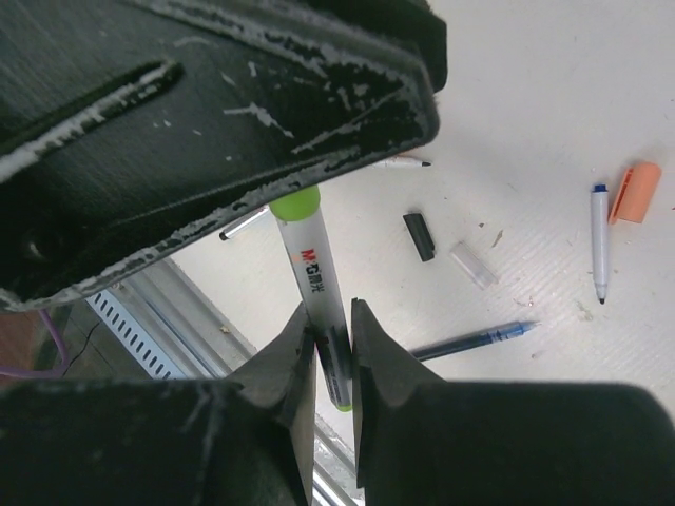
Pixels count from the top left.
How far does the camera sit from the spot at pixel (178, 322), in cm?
43.3 centimetres
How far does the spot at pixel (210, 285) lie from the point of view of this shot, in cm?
41.3 centimetres
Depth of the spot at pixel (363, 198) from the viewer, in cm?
35.3 centimetres
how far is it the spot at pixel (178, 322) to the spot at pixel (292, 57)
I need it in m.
0.426 metres
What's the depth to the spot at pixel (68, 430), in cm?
3.1 centimetres
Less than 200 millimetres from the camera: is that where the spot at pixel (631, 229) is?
No
